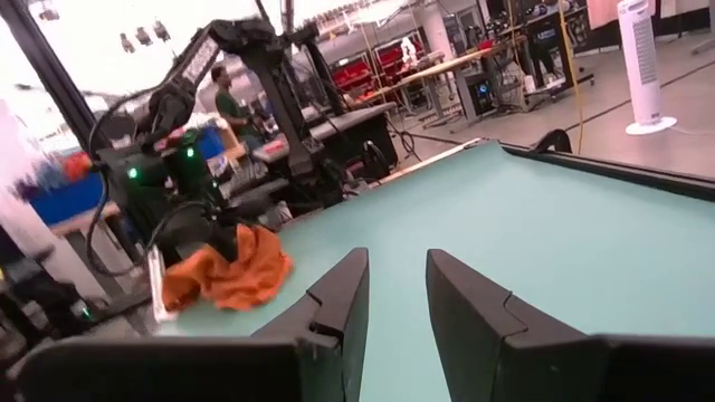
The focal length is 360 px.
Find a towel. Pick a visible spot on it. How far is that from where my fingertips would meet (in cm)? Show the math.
Where the fingertips would meet: pixel (395, 264), depth ≈ 10.9 cm
Towel: pixel (239, 284), depth ≈ 60.3 cm
Forward = object depth − fingertip depth = 60.3 − 10.9 = 49.4 cm
Right of the fingertips ≈ -21.3 cm
Down from the fingertips ≈ 11.8 cm
Distance = √(forward² + right² + down²) = √(49.4² + (-21.3)² + 11.8²) = 55.1 cm
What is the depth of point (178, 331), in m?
0.583
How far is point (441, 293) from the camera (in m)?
0.087
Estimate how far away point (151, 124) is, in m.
0.488
